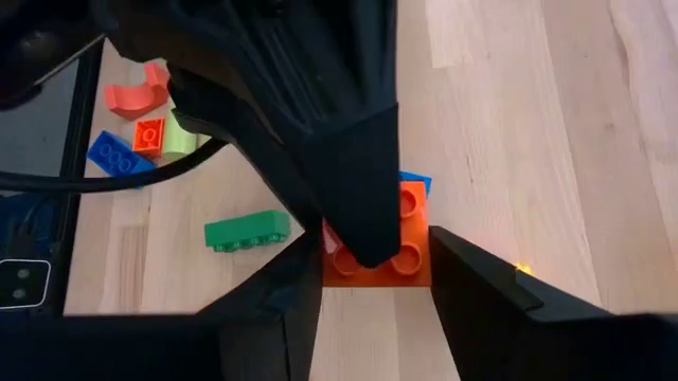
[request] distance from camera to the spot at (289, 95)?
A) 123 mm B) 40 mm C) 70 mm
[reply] C)
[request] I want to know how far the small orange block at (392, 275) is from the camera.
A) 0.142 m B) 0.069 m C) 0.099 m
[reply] C)
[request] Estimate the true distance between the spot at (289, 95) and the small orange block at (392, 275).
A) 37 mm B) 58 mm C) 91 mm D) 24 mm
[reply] B)
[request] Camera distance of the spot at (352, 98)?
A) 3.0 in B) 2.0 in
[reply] A)
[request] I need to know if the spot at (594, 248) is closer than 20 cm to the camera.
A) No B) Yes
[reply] A)
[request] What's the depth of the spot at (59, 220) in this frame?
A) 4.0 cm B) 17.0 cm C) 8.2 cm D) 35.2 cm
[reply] D)
